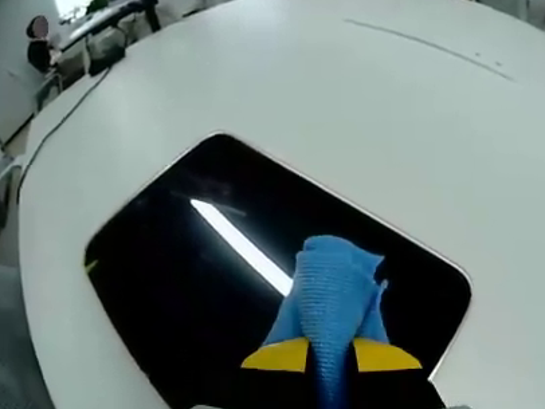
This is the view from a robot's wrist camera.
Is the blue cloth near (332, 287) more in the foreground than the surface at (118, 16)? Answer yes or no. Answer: Yes.
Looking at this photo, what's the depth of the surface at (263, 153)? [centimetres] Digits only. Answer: 20.5
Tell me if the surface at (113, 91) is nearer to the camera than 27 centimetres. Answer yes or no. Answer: No.
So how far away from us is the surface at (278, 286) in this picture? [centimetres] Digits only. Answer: 14.3
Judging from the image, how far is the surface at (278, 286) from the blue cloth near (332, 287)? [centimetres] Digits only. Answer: 4.4
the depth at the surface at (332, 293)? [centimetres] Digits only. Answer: 10.4
